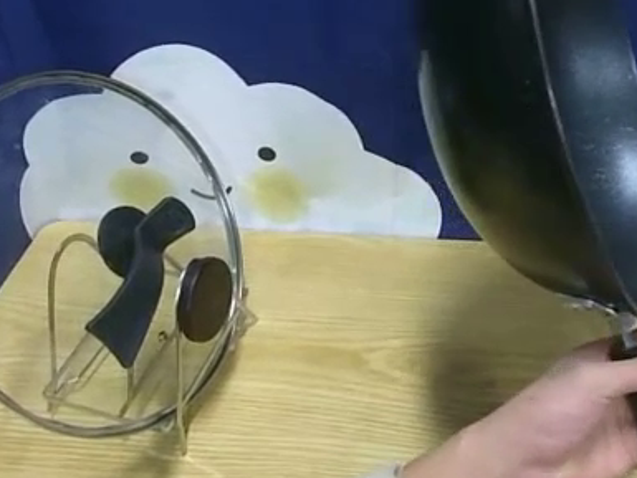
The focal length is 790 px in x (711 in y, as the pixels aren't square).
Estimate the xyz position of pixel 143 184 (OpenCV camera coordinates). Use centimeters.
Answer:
(-18.4, -6.4, 82.1)

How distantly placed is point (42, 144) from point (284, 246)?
0.890 feet

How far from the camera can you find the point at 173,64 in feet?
2.36

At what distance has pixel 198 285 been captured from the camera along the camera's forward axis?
0.58 meters

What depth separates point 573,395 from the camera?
0.39 m

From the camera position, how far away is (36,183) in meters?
0.82

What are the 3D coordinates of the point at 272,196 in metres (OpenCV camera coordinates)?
(-0.048, -0.049, 0.813)

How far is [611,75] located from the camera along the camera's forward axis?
0.57 meters

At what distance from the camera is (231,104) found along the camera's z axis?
753 mm

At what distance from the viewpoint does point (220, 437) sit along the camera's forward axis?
0.64 m

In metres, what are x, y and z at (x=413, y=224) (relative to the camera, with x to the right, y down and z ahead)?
(0.097, -0.018, 0.816)

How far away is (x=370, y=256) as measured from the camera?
807 mm

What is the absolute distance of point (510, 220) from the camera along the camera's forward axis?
412mm
